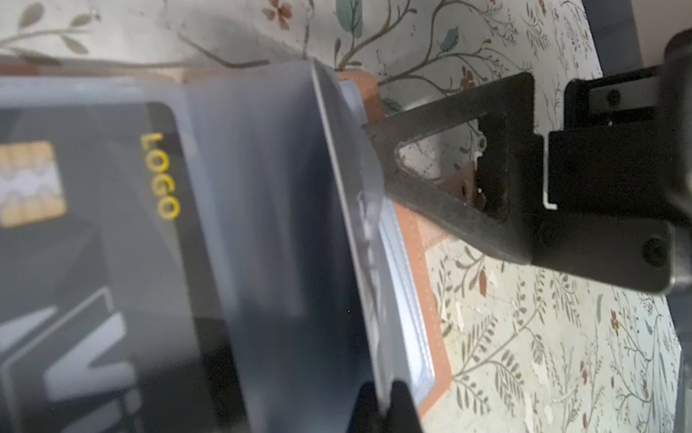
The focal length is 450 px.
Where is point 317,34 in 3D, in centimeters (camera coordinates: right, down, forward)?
(-0.9, -5.5, 14.2)

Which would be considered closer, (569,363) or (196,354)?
(196,354)

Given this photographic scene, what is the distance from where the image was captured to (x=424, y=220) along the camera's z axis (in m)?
0.17

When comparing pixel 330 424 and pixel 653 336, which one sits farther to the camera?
pixel 653 336

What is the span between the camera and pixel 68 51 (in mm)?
88

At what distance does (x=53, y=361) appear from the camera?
72 mm

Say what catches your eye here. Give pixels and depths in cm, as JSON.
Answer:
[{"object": "black VIP credit card", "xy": [48, 303], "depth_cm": 7.1}]

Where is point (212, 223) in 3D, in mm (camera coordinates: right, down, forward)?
(-26, 1, 93)

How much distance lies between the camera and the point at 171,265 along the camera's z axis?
0.09 m

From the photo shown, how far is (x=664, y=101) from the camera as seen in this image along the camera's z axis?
48 millimetres

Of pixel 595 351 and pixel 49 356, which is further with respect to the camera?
pixel 595 351

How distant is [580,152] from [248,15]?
0.12 m

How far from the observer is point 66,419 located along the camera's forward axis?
7.2 centimetres

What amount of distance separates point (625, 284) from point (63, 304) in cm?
14.0

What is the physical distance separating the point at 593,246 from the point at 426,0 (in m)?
0.13

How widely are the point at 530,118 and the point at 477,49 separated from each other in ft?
0.32

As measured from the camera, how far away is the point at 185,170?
90mm

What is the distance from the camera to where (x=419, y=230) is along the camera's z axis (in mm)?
167
